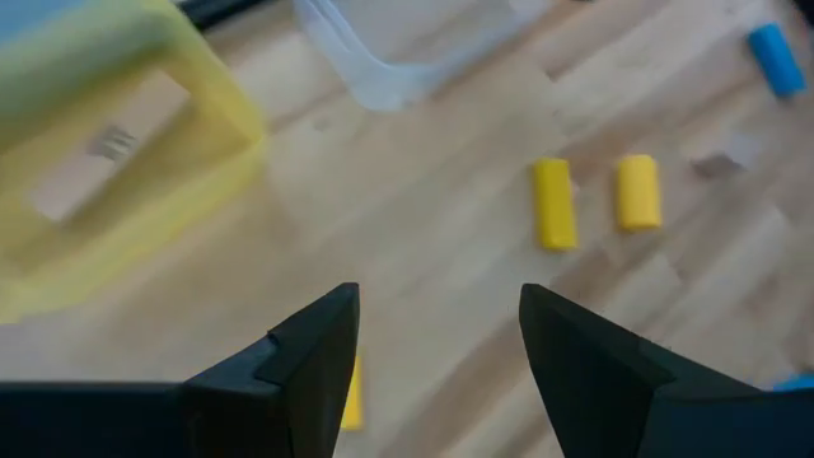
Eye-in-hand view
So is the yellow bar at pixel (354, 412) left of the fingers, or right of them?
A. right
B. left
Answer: B
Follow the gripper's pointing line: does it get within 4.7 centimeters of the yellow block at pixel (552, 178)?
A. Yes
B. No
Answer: B
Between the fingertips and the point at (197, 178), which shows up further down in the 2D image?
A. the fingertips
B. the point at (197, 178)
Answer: A
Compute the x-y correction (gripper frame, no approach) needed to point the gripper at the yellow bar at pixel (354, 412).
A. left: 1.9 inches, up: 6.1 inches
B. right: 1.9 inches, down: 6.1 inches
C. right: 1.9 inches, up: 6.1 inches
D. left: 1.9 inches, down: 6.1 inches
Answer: D
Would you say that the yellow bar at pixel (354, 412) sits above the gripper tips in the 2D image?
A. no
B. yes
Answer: A
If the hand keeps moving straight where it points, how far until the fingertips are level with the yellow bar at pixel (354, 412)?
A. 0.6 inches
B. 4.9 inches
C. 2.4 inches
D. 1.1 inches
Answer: B
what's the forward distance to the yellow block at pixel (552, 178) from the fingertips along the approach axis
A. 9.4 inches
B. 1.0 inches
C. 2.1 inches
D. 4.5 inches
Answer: A
